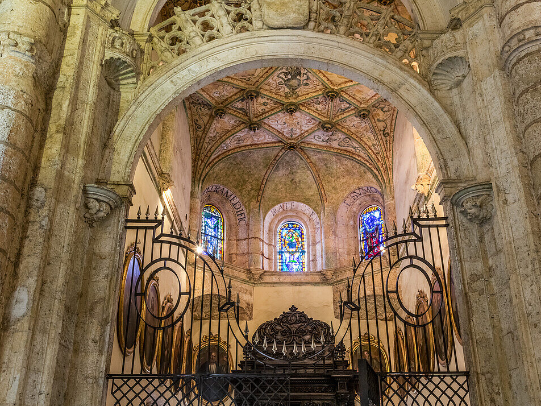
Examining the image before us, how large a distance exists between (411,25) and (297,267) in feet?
32.1

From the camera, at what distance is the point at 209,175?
16.0 m

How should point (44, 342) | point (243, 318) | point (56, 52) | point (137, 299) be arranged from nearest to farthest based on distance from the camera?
point (44, 342), point (56, 52), point (137, 299), point (243, 318)

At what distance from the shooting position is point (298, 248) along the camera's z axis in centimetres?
1687

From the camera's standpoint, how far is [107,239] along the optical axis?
20.5 ft

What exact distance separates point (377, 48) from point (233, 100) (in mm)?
7434

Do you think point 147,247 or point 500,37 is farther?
point 147,247

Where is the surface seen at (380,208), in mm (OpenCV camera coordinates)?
(2918, 158, 16309)

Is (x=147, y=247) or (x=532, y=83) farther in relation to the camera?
(x=147, y=247)

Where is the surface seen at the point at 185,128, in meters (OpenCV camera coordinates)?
(-1.96, -1.72, 14.19)

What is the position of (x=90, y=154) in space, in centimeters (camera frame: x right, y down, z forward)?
(-185, -50, 634)

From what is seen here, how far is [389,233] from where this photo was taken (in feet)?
49.3

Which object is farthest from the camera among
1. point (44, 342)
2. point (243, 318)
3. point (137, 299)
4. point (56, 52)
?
point (243, 318)

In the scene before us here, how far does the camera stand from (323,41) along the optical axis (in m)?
7.38

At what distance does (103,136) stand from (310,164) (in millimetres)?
10352

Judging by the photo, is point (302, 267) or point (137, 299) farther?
point (302, 267)

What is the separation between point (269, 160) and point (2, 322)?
1195 cm

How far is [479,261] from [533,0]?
259cm

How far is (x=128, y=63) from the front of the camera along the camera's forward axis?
6.92m

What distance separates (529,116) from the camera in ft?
18.6

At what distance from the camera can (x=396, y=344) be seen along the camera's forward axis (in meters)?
7.38

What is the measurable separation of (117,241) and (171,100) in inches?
72.3

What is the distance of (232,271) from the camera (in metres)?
15.3
